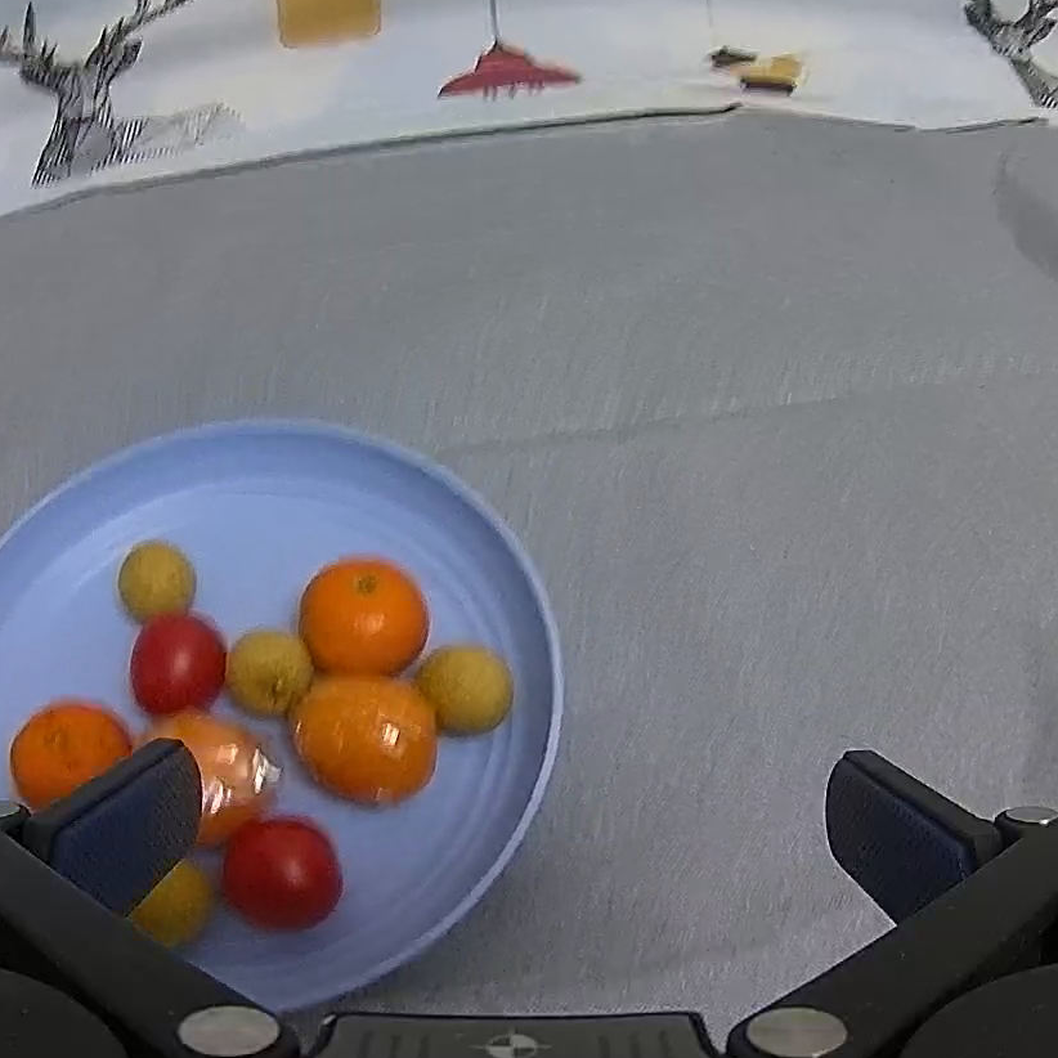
Which is it in the photo: is the similar yellow fruit near (470, 689) to the left or to the right of the light blue plate near (263, 503)? -> right
In the image, going from the light blue plate near (263, 503) to the similar yellow fruit near (470, 689), is the direction up or down? -> down
Is the similar yellow fruit near (470, 689) narrower than a width of 70 millimeters? -> yes
